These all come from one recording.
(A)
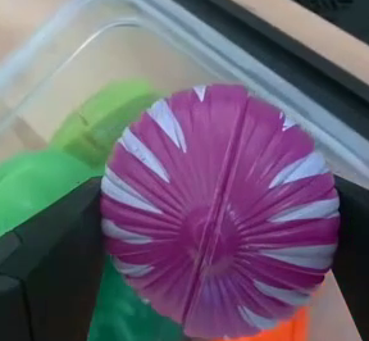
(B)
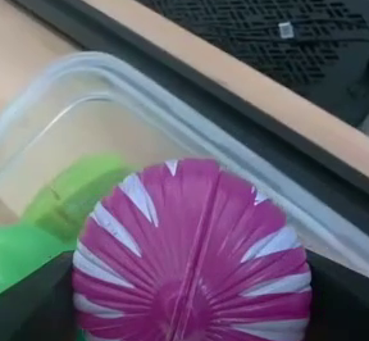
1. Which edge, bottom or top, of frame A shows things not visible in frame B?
Bottom.
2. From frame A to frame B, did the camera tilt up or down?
Up.
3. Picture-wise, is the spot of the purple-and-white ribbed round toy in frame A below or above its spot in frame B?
Above.
